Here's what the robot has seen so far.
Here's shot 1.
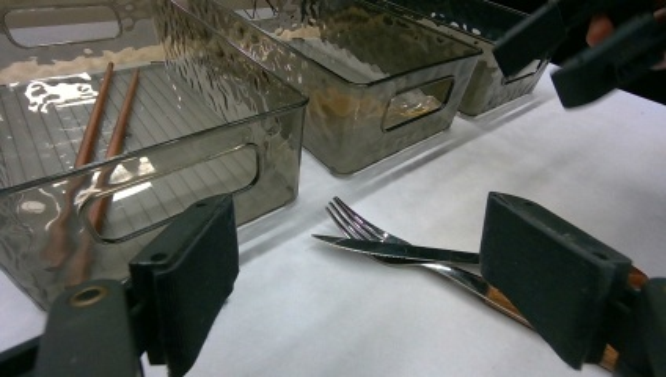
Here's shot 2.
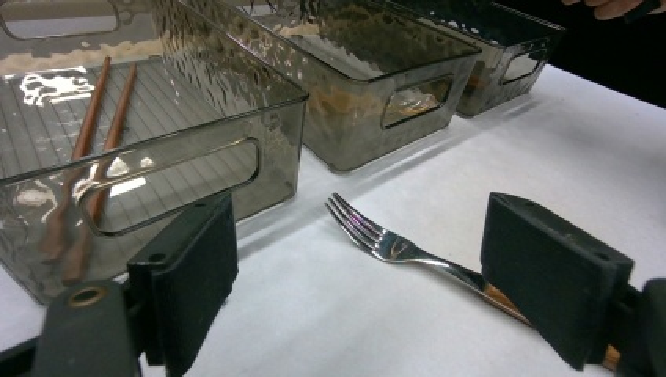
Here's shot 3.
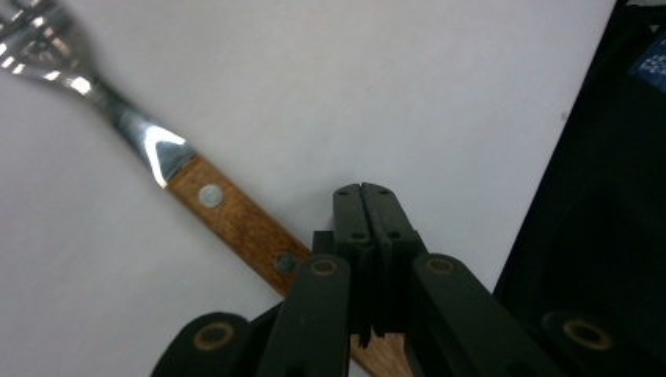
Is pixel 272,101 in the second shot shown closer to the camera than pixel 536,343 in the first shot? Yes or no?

no

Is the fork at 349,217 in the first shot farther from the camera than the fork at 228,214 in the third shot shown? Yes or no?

yes

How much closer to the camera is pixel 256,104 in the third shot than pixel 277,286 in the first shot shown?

3.0 inches

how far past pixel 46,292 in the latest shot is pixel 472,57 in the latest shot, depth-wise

1.6 inches

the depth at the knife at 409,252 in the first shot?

8.0 inches

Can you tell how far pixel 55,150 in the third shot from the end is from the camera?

9.6 inches

